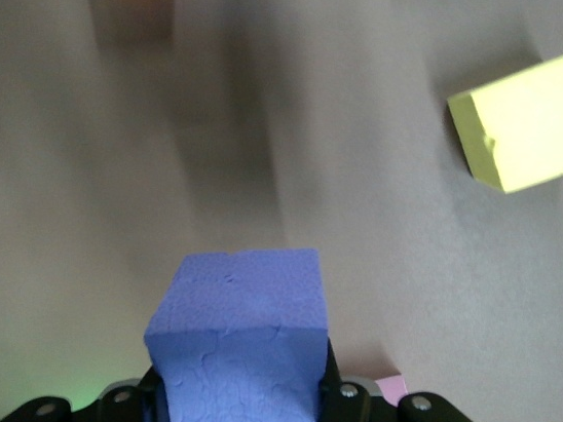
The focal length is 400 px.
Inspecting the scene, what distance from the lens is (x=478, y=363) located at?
0.995 feet

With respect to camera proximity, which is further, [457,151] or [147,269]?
[147,269]

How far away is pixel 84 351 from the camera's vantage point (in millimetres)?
360

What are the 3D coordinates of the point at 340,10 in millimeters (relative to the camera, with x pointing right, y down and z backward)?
(40, -135, -266)

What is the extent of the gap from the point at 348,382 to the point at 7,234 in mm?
348

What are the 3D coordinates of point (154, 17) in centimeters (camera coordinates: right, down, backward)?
(-9.3, -14.1, -28.7)

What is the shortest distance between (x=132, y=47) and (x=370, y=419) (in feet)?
0.963

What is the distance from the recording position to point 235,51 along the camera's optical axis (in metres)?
0.283

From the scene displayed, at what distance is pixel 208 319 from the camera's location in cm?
11.6

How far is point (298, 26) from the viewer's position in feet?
0.894

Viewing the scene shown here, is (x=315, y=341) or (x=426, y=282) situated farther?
(x=426, y=282)

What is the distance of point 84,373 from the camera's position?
1.201ft

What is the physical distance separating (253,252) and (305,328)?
0.058 m

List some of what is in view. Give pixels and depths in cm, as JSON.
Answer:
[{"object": "purple block", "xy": [237, 355], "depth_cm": 11.2}]

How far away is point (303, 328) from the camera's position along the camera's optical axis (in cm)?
11.1

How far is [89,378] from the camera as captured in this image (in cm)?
36.7

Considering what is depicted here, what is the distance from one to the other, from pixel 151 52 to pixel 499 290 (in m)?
0.310

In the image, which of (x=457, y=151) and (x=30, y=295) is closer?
(x=457, y=151)
